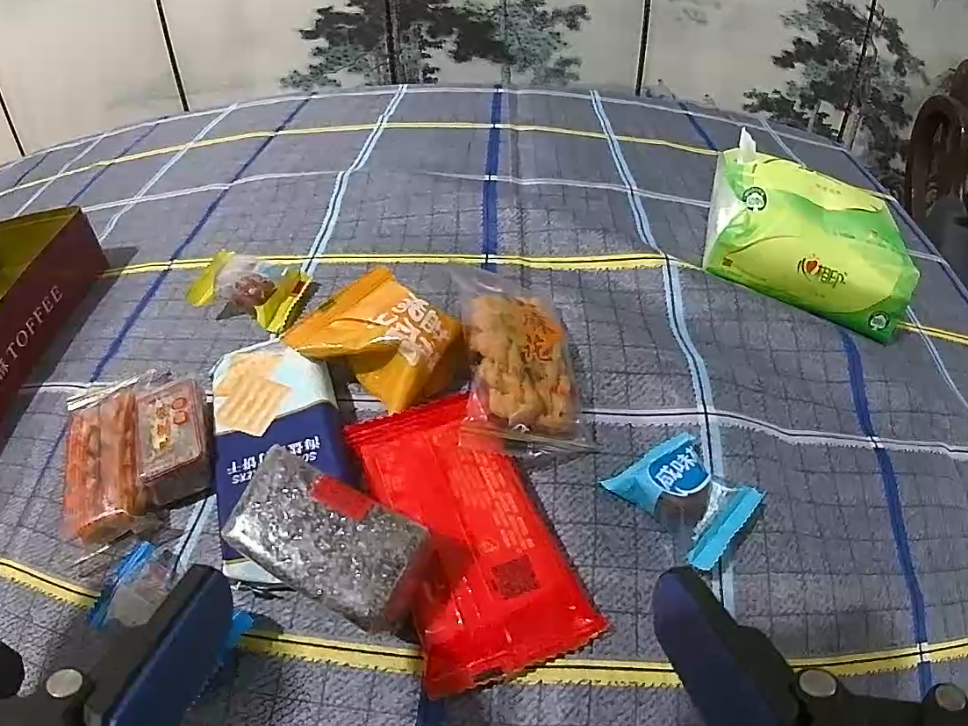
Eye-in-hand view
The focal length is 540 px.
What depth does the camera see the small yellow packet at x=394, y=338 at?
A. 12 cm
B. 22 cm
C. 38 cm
B. 22 cm
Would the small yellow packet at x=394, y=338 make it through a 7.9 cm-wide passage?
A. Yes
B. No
A. Yes
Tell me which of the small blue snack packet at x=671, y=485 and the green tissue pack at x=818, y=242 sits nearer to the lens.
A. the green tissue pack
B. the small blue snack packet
B. the small blue snack packet
